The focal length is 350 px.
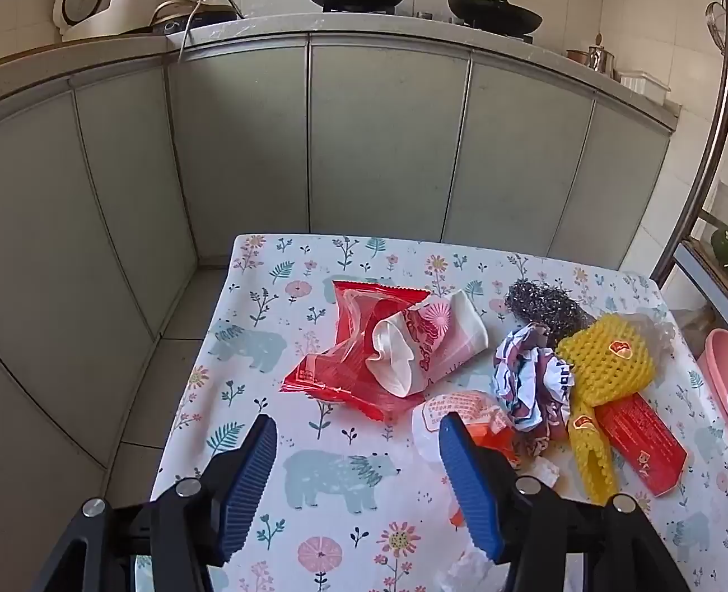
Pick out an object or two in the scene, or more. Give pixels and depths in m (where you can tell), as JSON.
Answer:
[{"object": "crushed paper cup", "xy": [430, 345], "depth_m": 0.223}, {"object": "orange wrapper", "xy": [475, 424]}]

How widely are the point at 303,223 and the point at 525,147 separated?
0.68 m

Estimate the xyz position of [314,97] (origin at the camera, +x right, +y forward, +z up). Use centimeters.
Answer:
(-12.0, 75.6, 49.9)

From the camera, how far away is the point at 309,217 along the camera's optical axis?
97.8 cm

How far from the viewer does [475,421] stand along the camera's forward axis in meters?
0.15

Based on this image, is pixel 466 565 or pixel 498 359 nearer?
pixel 466 565

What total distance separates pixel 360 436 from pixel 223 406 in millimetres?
91

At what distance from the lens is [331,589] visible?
0.12m

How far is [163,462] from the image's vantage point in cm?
16.0

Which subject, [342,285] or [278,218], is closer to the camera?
[342,285]

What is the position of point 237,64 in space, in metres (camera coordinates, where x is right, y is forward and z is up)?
(-0.305, 0.676, 0.582)

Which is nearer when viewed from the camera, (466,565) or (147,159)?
(466,565)

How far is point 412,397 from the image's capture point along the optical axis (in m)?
0.22

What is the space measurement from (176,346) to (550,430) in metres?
0.90

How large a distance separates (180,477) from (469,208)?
98.3 centimetres

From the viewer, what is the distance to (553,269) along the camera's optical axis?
0.34 meters

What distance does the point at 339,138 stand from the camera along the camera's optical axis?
0.83 metres

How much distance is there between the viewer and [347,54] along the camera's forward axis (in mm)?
687
